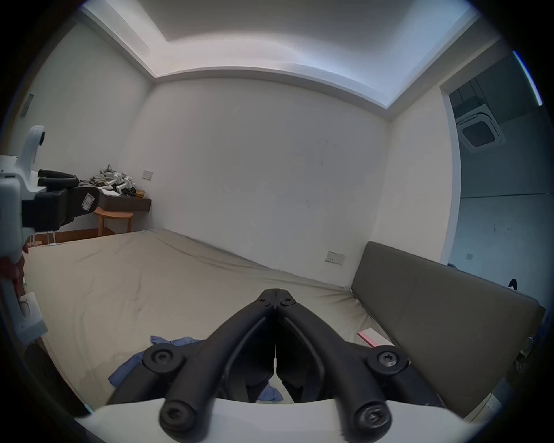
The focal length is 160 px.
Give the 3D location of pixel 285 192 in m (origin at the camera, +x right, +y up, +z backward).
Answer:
(0.077, 0.258, -1.423)

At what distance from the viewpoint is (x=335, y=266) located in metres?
1.434

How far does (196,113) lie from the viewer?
1.405 meters

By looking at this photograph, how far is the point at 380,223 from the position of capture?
4.266ft

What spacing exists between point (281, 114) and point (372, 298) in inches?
70.73

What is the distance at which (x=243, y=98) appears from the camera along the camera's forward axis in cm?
138.0

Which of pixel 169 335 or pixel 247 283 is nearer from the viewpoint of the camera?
pixel 169 335

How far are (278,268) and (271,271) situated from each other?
4.76 inches

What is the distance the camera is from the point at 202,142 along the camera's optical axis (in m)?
1.422

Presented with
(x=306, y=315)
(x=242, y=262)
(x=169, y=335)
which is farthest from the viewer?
(x=242, y=262)

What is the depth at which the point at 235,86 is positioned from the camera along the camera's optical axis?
1.371m

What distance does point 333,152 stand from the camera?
138.9cm

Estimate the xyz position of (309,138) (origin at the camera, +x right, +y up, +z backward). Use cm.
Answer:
(30.3, 77.6, -138.9)

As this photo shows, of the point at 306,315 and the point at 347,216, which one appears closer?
the point at 306,315

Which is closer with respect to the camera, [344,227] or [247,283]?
[247,283]

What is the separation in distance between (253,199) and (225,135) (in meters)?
0.710

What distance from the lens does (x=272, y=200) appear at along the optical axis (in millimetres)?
1430

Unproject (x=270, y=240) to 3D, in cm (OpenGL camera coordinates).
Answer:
(-5.8, -16.5, -144.6)

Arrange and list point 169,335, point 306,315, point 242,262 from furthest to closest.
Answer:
point 242,262
point 169,335
point 306,315

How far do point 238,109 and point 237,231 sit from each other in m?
1.243

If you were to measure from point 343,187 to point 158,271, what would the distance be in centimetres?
156.0

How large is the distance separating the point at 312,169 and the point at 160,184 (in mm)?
1587

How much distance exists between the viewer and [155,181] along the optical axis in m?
1.465
